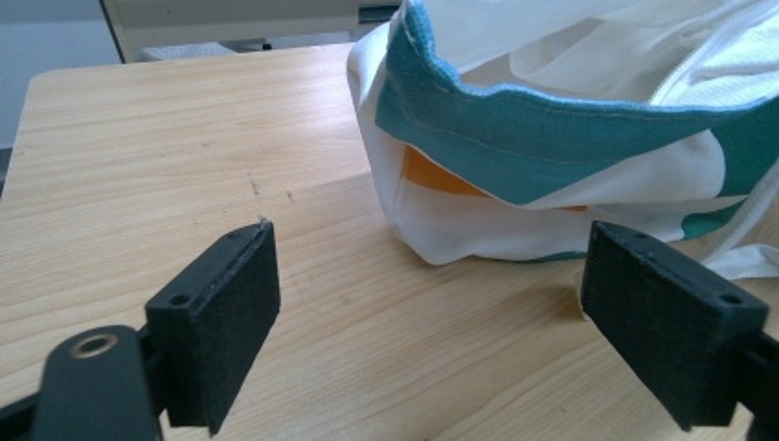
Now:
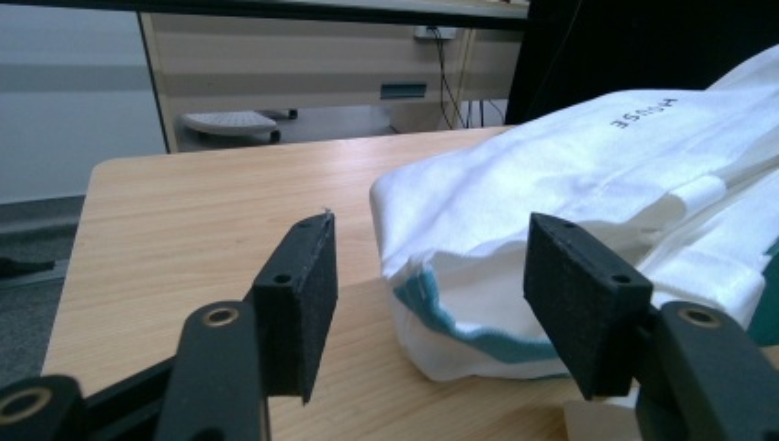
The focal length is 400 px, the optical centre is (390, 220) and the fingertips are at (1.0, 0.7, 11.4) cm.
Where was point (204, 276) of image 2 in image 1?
[167, 180]
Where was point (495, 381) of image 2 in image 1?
[499, 264]
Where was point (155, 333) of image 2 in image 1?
[113, 236]
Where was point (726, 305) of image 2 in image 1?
out of view
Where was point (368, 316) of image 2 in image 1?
[355, 210]
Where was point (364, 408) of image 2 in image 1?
[354, 298]
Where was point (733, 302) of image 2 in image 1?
out of view
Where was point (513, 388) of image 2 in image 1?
[518, 271]
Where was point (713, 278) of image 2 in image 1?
out of view
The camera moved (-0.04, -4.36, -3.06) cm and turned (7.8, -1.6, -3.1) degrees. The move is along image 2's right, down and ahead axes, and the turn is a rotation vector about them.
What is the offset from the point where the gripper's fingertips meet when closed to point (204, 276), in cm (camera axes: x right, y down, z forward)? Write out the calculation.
Match in image 1: (167, 180)
Lens distortion: small
Without the rotation = (167, 180) rotated by (-7.8, 1.6, 3.1) degrees = (184, 223)
Disparity in y = 223 − 276 = -53 px
Pixels from centre = 223 − 220 = 3 px
Depth = (focal length × move down − pixels from centre × move ahead) / disparity = (400 × (-4.36) − 3 × (-3.06)) / (-53) = (-1744 − (-9.18)) / (-53) = -1734.82 / (-53) = 32.7 cm
Right of the camera = (x − centre x) × depth / focal length = (204 − 390) × 32.7 / 400 = -15.2 cm
Down from the camera = (y − centre y) × depth / focal length = (276 − 220) × 32.7 / 400 = 4.6 cm
Offset = (right, down, depth) − fingertips = (-15.2, 4.6, 32.7) − (1.0, 0.7, 11.4) = (-16.2, 3.9, 21.3) cm
Between the fingers? no
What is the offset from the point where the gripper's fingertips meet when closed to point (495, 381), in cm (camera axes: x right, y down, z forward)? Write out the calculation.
Match in image 1: (499, 264)
Lens distortion: small
Without the rotation = (499, 264) rotated by (-7.8, 1.6, 3.1) degrees = (510, 327)
Disparity in y = 327 − 381 = -54 px
Pixels from centre = 327 − 220 = 107 px
Depth = (focal length × move down − pixels from centre × move ahead) / disparity = (400 × (-4.36) − 107 × (-3.06)) / (-54) = (-1744 − (-327.42)) / (-54) = -1416.58 / (-54) = 26.2 cm
Right of the camera = (x − centre x) × depth / focal length = (495 − 390) × 26.2 / 400 = 6.9 cm
Down from the camera = (y − centre y) × depth / focal length = (381 − 220) × 26.2 / 400 = 10.5 cm
Offset = (right, down, depth) − fingertips = (6.9, 10.5, 26.2) − (1.0, 0.7, 11.4) = (5.9, 9.8, 14.8) cm
Between the fingers? no
